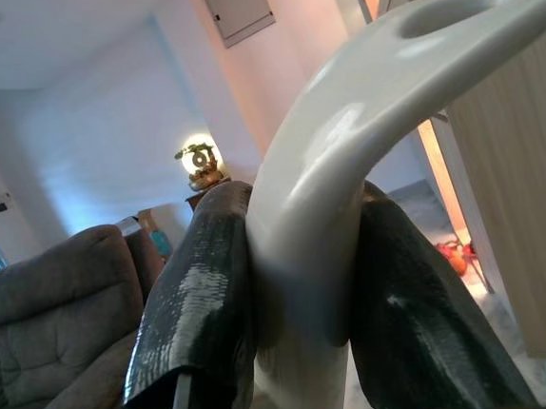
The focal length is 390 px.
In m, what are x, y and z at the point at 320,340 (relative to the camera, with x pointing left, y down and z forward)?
(-0.009, 0.026, 0.074)

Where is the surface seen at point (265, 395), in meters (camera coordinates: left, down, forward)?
(0.002, 0.040, 0.082)

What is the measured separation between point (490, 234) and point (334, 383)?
4.026 feet

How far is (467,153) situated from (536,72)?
24.9cm

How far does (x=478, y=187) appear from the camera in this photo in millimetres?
1110

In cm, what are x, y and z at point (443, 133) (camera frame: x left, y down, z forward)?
(-54.3, -22.7, 123.4)

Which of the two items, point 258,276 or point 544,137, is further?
point 544,137

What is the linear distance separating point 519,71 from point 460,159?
0.26 m

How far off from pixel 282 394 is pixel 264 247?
3.9 cm

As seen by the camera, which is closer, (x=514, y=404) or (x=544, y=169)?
(x=514, y=404)

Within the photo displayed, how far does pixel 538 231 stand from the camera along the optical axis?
110.8cm

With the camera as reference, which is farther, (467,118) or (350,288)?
(467,118)

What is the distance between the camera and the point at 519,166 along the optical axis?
42.03 inches

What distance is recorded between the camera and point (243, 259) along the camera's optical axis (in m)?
0.06

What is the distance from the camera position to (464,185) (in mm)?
1213

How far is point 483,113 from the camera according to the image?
1044 mm

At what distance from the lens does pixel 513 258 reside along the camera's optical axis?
114.6cm

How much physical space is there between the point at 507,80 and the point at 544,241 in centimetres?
47.1

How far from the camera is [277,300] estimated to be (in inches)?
2.64

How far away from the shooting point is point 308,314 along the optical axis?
69 millimetres

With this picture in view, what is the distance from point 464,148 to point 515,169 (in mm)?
145
